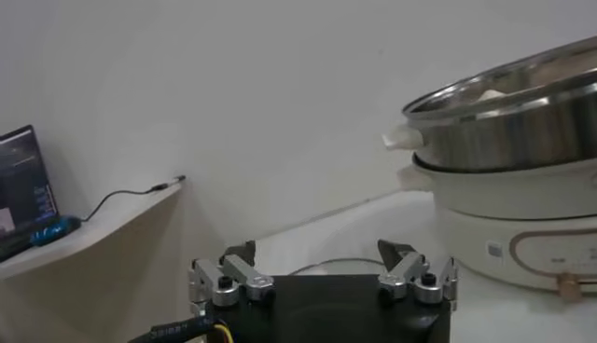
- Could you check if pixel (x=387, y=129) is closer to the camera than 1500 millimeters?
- yes
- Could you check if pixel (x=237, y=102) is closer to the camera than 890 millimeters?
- yes
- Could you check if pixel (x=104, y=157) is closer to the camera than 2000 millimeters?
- yes
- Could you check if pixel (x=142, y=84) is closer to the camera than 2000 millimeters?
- yes
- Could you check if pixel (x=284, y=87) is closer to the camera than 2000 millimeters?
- yes
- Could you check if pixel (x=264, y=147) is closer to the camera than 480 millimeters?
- no
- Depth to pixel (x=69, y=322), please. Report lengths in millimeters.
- around 858 millimeters
